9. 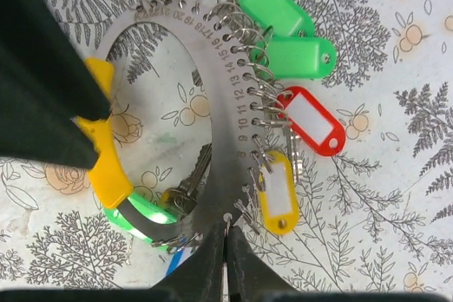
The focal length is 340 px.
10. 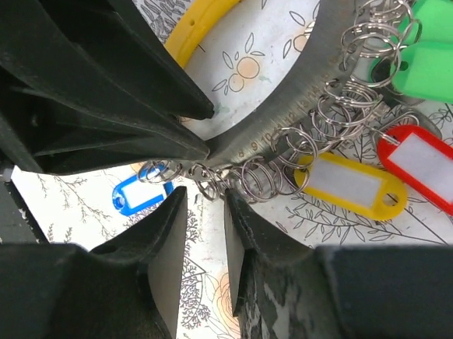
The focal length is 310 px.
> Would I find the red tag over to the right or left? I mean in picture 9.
right
